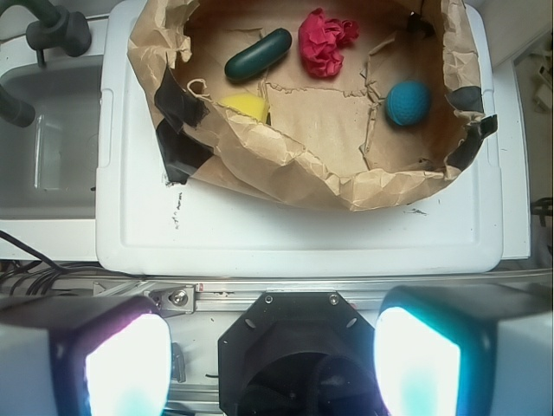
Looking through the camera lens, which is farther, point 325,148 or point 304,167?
point 325,148

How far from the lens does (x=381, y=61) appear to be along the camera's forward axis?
0.922ft

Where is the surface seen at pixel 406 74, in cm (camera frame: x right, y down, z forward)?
(14.5, -13.9, 27.8)

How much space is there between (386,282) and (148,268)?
0.239 metres

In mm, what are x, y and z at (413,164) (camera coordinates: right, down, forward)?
(147, -47, 275)

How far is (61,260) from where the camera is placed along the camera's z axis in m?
0.304

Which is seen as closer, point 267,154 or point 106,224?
point 267,154

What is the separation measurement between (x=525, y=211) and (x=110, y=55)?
477mm

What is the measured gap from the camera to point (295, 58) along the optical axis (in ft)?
0.937

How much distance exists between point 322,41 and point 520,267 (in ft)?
1.024

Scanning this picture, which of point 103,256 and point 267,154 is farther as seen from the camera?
point 103,256

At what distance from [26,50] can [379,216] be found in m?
0.451

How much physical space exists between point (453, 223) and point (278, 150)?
0.218 meters

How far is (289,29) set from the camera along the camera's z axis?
0.931 feet

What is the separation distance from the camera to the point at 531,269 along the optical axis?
11.19 inches

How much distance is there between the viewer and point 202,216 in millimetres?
282

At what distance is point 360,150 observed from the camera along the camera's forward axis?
0.283 meters

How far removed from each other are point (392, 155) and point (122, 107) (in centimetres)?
27.9

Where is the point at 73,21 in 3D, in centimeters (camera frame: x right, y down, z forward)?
(-20.4, -20.5, 28.0)

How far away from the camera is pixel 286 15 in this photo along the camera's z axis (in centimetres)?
28.2

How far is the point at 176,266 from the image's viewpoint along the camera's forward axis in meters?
0.282
